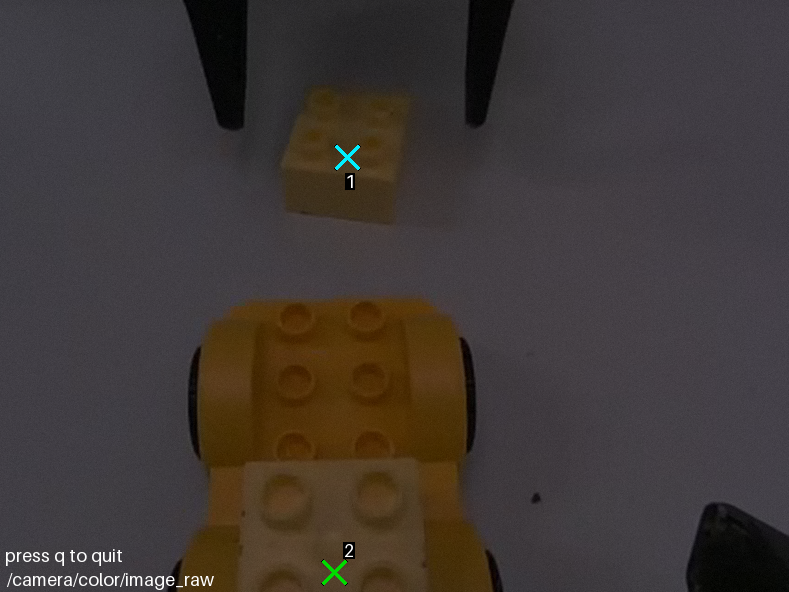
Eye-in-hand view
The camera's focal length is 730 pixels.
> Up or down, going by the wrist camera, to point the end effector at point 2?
down
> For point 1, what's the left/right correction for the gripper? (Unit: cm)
right 0.2
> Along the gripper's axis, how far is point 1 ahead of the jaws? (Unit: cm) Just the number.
12.3
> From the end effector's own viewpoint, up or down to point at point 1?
up
